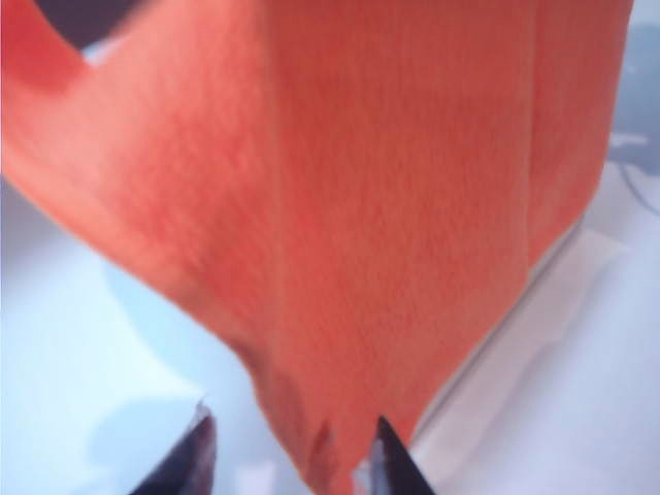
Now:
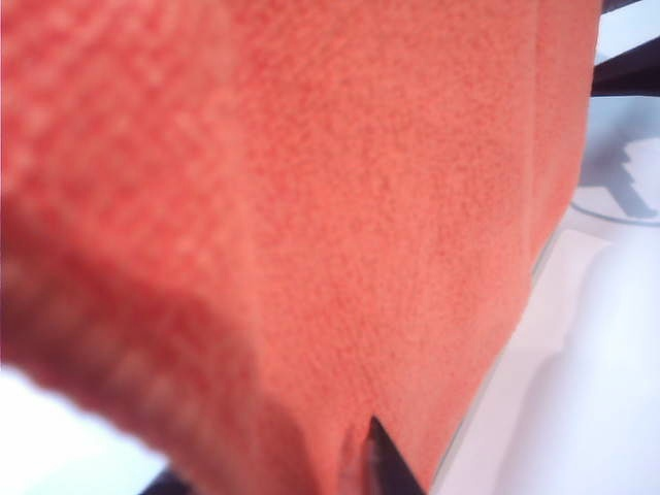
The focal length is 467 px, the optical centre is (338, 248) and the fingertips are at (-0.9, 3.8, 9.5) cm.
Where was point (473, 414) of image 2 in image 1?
[468, 378]
